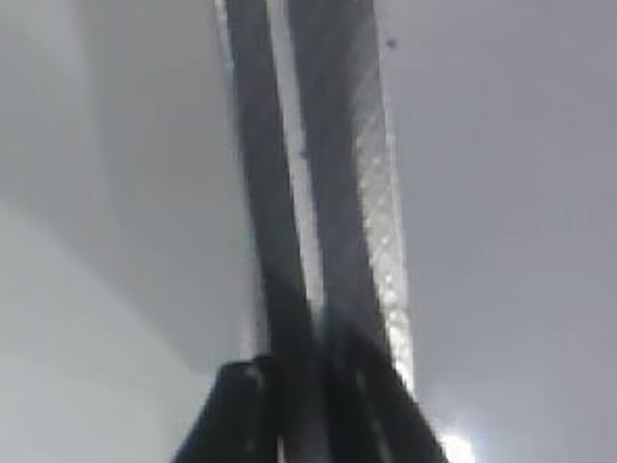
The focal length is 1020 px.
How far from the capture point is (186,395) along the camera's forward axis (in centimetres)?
16.9

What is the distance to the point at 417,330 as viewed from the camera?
15.7 cm

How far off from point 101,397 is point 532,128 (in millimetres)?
81

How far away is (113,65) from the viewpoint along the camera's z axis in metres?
0.144

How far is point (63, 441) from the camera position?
171mm

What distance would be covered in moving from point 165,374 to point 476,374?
4.9cm

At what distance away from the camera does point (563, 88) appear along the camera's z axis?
0.149 m

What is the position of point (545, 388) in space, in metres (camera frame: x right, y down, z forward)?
(0.037, 0.024, 0.162)

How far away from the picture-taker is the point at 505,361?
16.0 centimetres

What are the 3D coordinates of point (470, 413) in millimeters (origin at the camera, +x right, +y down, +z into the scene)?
(25, 28, 162)

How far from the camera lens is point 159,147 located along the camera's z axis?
15.0 centimetres

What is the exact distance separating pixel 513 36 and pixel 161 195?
0.185ft

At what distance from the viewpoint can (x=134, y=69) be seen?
0.475 ft

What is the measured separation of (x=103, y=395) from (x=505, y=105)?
79 mm

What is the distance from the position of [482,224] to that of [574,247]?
0.050ft

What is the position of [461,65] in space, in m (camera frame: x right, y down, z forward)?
(0.022, -0.024, 0.145)

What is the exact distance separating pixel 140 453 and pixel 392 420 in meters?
0.082

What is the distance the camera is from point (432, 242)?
15.7 cm
